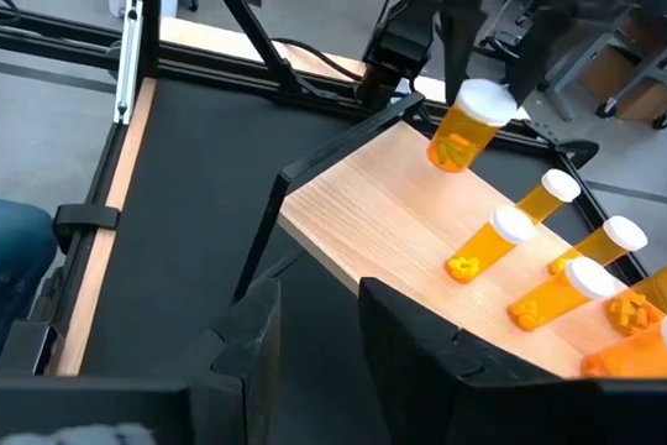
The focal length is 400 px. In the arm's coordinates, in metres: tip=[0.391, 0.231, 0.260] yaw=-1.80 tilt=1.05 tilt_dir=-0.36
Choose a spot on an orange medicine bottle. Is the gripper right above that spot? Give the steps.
Orange medicine bottle: pixel (461, 126)
Going straight down, the gripper lands: below the picture
Gap right in the picture ≈ 0.145 m
Gap up in the picture ≈ 0.194 m
Picture right, in the arm's axes = (cos(yaw), sin(yaw)) = (cos(-1.80), sin(-1.80)) = (-0.227, -0.974)
Picture up, in the arm's axes = (-sin(yaw), cos(yaw)) = (0.974, -0.227)
Move = gap right · picture right + gap up · picture up = 0.145 · (-0.227, -0.974) + 0.194 · (0.974, -0.227) = (0.156, -0.185) m
New position = tip + move = (0.391, 0.231) + (0.156, -0.185) = (0.547, 0.046) m
Distance to move = √(0.156² + (-0.185)²) = 0.242 m
Lined up (within 0.02 m)? 0.242 ≥ 0.02, so no
